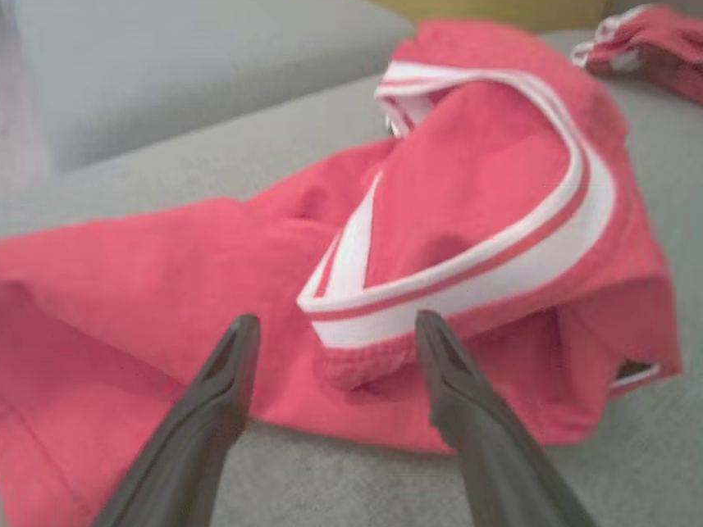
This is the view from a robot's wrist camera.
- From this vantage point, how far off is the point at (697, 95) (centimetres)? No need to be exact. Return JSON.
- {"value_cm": 33}
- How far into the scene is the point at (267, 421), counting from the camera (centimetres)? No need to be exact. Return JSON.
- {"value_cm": 13}
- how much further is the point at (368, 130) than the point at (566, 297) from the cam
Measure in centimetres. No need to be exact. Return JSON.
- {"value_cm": 19}
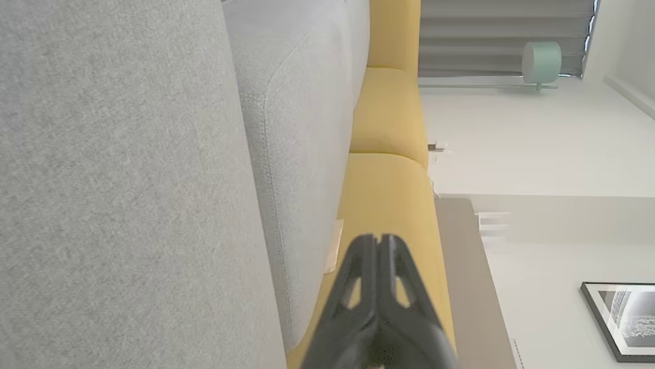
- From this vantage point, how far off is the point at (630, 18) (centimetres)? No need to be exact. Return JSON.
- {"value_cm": 332}
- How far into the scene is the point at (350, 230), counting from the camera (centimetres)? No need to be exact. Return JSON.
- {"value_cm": 131}
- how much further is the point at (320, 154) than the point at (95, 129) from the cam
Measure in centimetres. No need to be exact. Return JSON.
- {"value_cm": 69}
